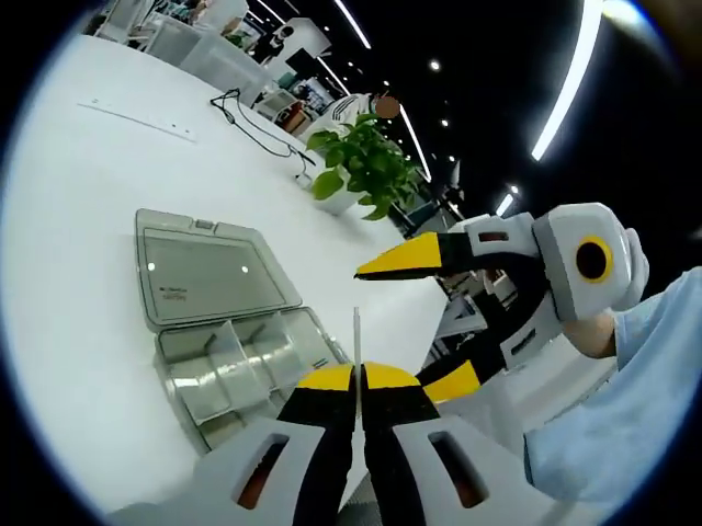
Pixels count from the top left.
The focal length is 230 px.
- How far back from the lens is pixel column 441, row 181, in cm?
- ~201.2 cm
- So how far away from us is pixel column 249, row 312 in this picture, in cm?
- ~16.7 cm
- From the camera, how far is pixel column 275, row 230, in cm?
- ~37.0 cm
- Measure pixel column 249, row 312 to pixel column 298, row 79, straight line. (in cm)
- ~394.1 cm
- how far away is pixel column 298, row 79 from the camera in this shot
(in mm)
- ~2712 mm
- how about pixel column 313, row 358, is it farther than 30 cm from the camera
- no
